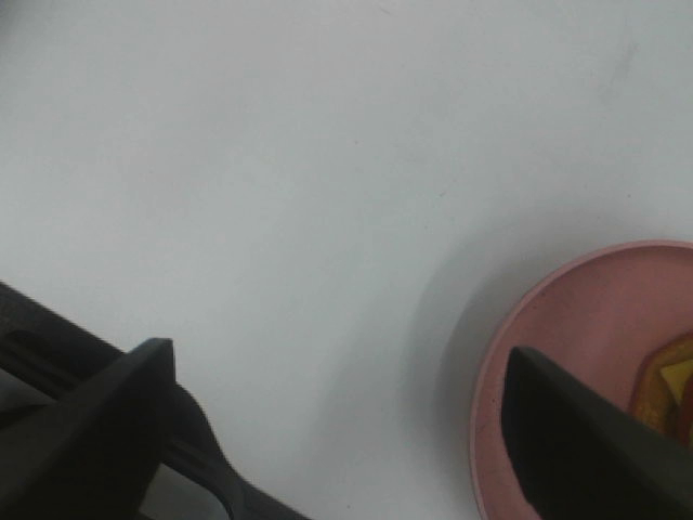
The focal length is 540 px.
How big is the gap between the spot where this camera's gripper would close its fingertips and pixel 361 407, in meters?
0.178

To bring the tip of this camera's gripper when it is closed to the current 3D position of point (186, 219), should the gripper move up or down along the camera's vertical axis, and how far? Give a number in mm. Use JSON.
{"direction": "up", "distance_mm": 43}

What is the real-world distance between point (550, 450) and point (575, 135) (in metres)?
0.263

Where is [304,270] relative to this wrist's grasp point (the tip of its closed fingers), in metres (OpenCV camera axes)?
(-0.024, -0.014, 0.179)

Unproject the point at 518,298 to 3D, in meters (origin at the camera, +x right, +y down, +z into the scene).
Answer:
(0.096, 0.033, 0.305)

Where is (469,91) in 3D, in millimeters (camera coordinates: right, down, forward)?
(73, -89, 325)

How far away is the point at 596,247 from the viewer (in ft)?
1.029

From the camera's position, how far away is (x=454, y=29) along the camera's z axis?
0.331 metres

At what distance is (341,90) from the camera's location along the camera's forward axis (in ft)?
1.047

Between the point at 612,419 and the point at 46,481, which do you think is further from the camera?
the point at 612,419

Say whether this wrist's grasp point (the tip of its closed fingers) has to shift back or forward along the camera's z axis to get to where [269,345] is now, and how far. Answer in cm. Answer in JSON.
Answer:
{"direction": "forward", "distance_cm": 17.1}

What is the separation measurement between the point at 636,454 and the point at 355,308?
0.723ft

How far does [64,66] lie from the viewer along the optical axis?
0.311m

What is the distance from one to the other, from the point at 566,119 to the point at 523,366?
252mm

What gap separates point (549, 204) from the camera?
31.6cm

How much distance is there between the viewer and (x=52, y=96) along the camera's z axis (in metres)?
0.307

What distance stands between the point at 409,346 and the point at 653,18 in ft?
0.840

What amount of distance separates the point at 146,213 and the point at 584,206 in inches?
9.81

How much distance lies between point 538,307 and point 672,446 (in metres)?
0.218

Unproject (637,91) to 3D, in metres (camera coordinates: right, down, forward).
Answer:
(0.177, -0.090, 0.333)

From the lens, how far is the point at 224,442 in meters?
0.282

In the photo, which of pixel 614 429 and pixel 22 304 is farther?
pixel 22 304

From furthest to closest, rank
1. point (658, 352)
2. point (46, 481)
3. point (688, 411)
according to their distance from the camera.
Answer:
point (658, 352) > point (688, 411) > point (46, 481)

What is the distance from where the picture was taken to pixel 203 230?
0.300 meters

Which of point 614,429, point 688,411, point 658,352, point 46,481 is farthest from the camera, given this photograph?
point 658,352

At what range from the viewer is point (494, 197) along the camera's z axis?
31.4 centimetres

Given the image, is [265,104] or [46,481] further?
[265,104]
